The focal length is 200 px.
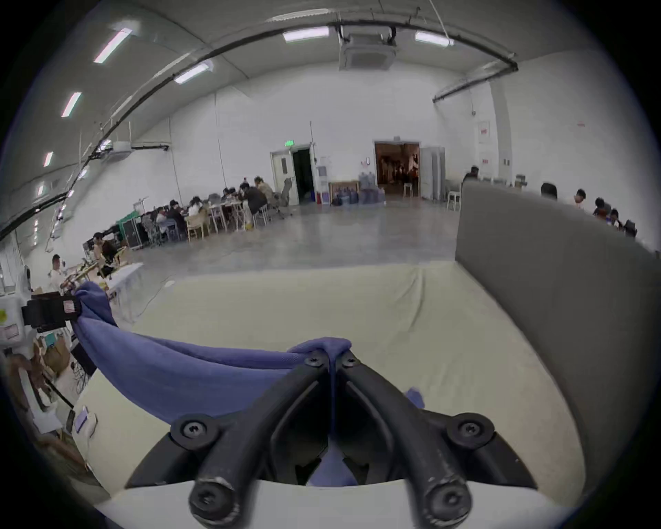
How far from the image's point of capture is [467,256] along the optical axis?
0.905 meters

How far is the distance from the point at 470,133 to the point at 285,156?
274.63 inches

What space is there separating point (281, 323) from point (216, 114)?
823.9 centimetres

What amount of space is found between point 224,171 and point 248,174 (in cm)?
99.4

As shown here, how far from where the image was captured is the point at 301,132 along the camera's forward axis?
552.2 cm

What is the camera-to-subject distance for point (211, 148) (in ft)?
18.391

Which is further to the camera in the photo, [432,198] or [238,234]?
[432,198]

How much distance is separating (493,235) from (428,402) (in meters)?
0.722

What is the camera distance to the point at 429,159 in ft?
16.629

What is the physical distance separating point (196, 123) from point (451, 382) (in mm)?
9288

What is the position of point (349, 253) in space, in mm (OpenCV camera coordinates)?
(273, -150, 2727)

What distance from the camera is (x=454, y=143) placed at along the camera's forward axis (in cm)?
531.6

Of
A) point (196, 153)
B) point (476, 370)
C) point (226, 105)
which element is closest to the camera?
point (476, 370)

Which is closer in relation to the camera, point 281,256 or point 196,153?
point 281,256

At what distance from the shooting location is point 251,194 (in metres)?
4.043

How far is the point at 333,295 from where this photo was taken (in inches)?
35.90

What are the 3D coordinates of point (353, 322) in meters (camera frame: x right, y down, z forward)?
(0.087, 0.223, 0.735)

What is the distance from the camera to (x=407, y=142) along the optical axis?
551.9 cm

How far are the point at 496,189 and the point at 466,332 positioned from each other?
597 millimetres

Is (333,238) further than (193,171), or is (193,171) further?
(193,171)

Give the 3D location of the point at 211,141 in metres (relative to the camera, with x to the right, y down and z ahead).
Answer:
(-4.424, -4.613, 5.474)

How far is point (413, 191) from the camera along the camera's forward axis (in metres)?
6.696

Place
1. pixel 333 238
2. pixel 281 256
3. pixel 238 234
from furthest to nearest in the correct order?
pixel 238 234 > pixel 333 238 > pixel 281 256
